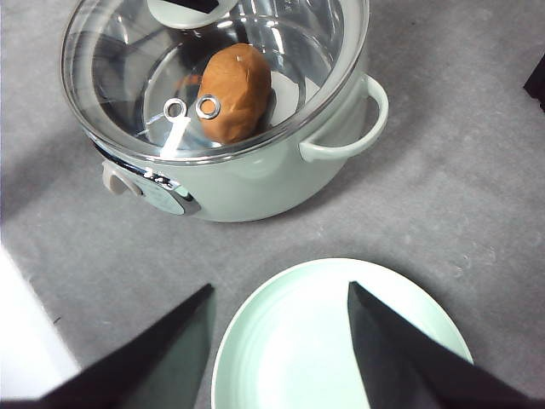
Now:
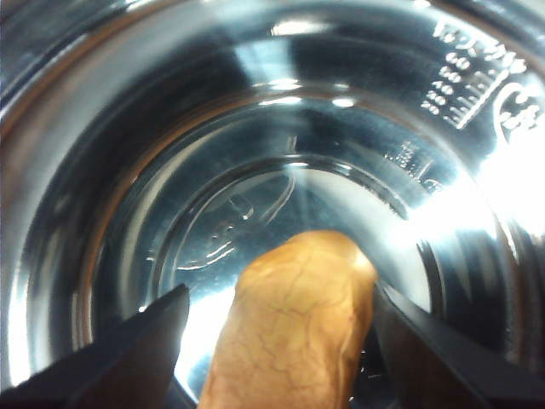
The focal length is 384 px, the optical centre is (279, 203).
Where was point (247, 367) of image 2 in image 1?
[215, 73]
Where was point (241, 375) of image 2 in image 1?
[214, 76]
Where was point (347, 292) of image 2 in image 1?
[250, 51]
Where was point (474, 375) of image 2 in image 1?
on the gripper
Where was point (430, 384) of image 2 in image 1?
on the gripper
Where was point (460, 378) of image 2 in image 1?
on the gripper
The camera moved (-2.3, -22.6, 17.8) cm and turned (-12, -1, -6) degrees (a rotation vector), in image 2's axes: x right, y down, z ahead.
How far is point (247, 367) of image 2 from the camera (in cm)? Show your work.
Same point in image 1: (215, 73)
Lens distortion: small
With the camera's turn undone = (215, 73) rotated by (12, 1, 6) degrees = (235, -31)
Shift in y = -31 - 367 = -398 px
Pixels from centre = -31 - 203 = -234 px
Depth = (focal length × move down - pixels from centre × move ahead) / shift = (384 × (-22.6) - (-234) × 17.8) / (-398) = (-8678.4 - (-4165.2)) / (-398) = -4513.2 / (-398) = 11.3 cm
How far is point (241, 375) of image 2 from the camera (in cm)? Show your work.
Same point in image 1: (214, 76)
Lens distortion: small
With the camera's turn undone = (214, 76) rotated by (12, 1, 6) degrees = (234, -27)
Shift in y = -27 - 375 = -402 px
Pixels from centre = -27 - 203 = -230 px
Depth = (focal length × move down - pixels from centre × move ahead) / shift = (384 × (-22.6) - (-230) × 17.8) / (-402) = (-8678.4 - (-4094)) / (-402) = -4584.4 / (-402) = 11.4 cm
